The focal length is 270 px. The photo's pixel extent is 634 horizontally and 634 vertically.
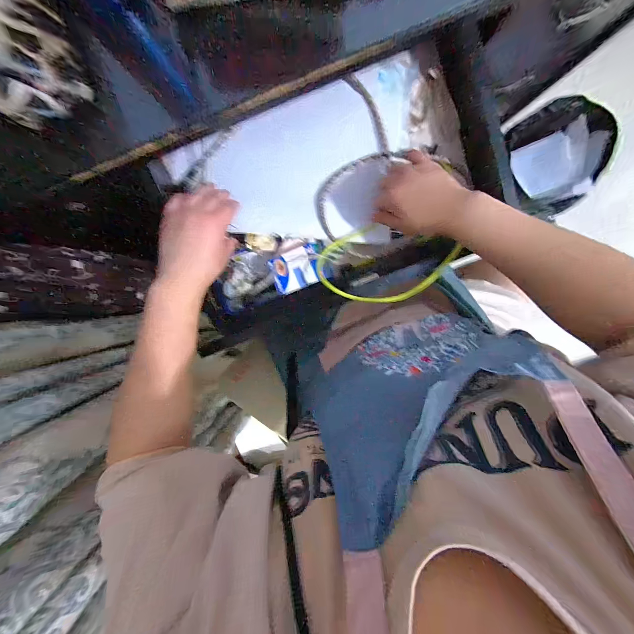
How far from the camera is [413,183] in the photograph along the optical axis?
1.179 feet

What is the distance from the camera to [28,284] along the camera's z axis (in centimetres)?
34.7

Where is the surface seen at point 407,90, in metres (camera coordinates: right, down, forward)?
(0.134, -0.338, 0.405)

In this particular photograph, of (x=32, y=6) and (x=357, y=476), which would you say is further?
(x=32, y=6)

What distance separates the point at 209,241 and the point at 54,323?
259 mm

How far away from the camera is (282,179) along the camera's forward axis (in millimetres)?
466

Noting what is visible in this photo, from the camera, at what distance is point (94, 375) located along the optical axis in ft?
1.374

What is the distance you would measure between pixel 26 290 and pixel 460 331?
0.539 metres

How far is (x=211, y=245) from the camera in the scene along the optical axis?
33.7cm

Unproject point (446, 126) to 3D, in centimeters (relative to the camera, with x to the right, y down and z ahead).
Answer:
(20.3, -29.7, 42.5)

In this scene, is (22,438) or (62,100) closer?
(62,100)

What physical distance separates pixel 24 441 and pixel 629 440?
559 millimetres

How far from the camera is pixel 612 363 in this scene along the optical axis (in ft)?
0.789

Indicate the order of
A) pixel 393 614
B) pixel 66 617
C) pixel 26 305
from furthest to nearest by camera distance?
pixel 26 305
pixel 66 617
pixel 393 614

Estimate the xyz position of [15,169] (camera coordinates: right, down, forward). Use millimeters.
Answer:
(-365, -179, 330)

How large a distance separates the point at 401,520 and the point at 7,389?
0.443 meters

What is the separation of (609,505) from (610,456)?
29 millimetres

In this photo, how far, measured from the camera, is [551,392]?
19.0 cm

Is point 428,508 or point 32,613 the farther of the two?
point 32,613

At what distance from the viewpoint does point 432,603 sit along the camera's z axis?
0.436 feet

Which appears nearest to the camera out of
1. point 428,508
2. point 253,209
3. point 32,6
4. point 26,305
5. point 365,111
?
point 428,508

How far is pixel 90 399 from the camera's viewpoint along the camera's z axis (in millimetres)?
405

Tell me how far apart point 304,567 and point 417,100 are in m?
0.573
